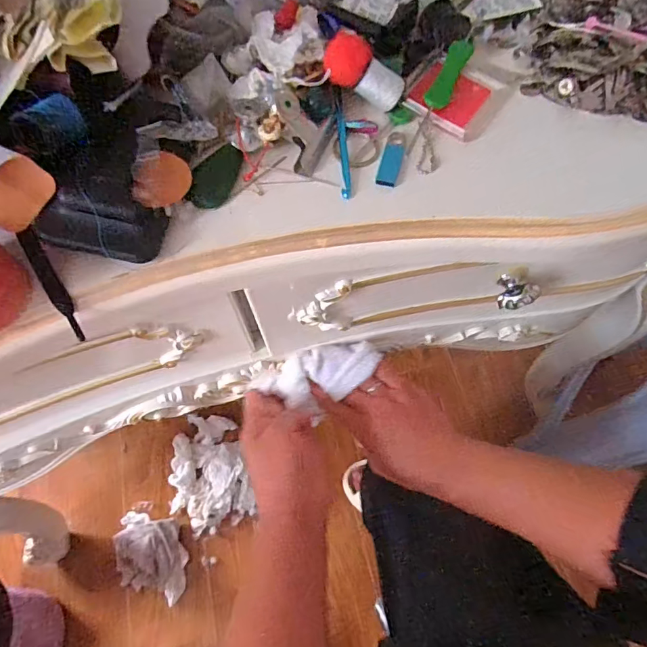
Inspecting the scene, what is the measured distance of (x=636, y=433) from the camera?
0.636 m

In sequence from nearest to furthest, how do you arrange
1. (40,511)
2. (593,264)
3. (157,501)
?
(593,264) → (40,511) → (157,501)

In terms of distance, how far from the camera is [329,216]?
10.87 inches

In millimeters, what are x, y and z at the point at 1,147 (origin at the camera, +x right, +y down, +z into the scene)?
(-166, -91, 232)

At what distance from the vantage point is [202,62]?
0.954 ft

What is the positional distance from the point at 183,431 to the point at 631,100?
35.77 inches

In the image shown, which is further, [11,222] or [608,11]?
[608,11]

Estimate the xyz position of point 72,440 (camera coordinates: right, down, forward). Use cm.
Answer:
(-22.8, 10.7, 41.1)

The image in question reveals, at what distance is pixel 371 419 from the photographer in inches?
15.54

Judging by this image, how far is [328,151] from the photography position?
0.291 m

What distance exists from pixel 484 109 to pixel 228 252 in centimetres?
19.5

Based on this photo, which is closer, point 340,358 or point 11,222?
point 11,222

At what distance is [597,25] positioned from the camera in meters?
0.308

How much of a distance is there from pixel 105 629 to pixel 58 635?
0.262ft

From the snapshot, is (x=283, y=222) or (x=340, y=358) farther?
(x=340, y=358)

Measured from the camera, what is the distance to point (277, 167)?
287mm

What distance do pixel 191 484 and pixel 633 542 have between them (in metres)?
0.813

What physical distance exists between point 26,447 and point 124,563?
579mm

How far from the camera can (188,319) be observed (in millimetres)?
328

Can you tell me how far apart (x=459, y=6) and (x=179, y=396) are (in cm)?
38.8

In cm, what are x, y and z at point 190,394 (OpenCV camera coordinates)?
(-12.4, 6.6, 42.0)

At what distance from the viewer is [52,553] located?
32.87 inches

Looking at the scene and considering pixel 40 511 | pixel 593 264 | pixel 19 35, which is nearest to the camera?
pixel 19 35
